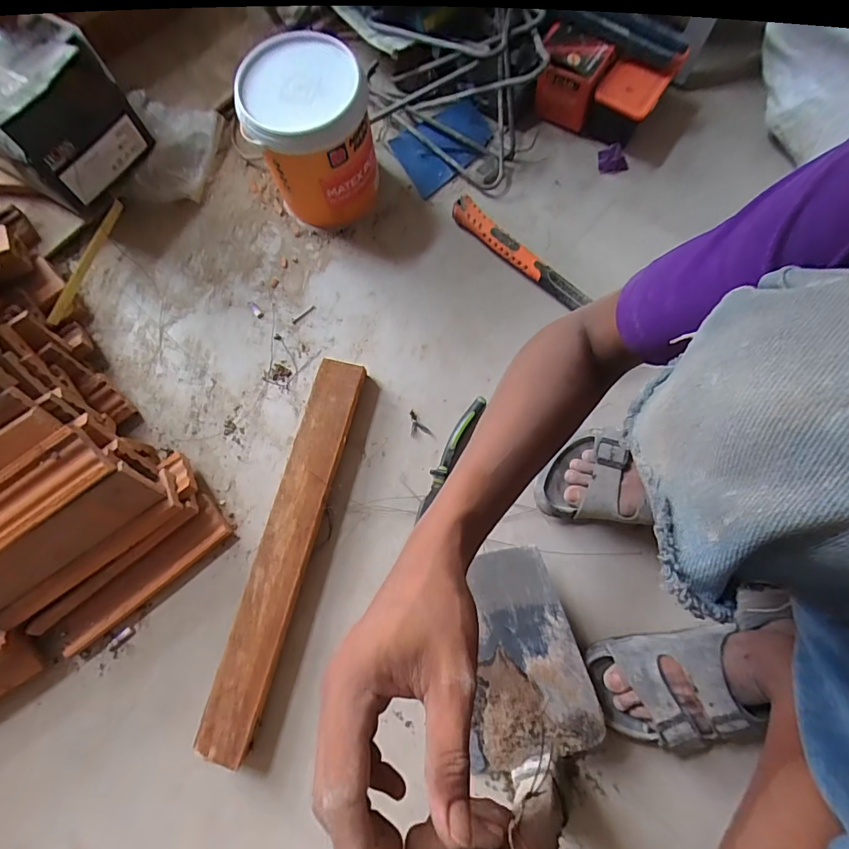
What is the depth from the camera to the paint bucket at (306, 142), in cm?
60.3
